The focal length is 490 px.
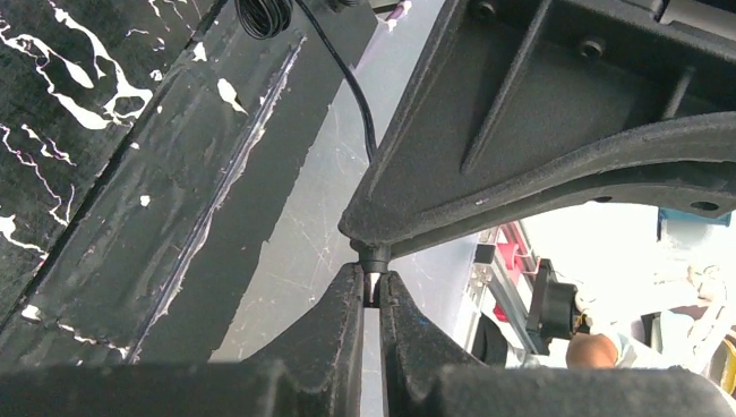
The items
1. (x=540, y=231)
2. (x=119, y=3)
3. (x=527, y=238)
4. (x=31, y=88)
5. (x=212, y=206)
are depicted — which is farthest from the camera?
(x=540, y=231)

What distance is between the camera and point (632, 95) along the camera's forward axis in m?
0.128

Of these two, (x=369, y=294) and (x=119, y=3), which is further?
(x=119, y=3)

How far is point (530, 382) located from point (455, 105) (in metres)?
0.112

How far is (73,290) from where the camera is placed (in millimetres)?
244

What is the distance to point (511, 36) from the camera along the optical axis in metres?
0.136

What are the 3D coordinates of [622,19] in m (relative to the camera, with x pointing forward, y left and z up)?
(0.117, -0.062, 0.046)

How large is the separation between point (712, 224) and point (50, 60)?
9.122ft

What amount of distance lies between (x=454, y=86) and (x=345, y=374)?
91 mm

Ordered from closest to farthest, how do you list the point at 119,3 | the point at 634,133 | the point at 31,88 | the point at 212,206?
1. the point at 634,133
2. the point at 31,88
3. the point at 119,3
4. the point at 212,206

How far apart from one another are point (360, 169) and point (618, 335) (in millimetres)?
731

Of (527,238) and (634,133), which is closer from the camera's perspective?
(634,133)

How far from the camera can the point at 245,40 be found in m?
0.332

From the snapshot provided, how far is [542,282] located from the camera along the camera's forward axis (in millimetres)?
933

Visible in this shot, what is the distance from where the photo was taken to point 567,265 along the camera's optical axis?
106.1 centimetres

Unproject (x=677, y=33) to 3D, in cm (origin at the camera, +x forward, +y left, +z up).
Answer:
(11.4, -7.4, 4.2)

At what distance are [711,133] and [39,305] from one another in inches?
10.67

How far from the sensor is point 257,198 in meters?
0.343

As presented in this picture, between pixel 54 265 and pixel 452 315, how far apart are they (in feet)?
1.685

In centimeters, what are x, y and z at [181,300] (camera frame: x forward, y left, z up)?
(29.4, 11.1, -5.5)

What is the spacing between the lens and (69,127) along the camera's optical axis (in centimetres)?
23.8

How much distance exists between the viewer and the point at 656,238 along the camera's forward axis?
7.737ft

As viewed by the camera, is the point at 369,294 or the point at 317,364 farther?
the point at 369,294
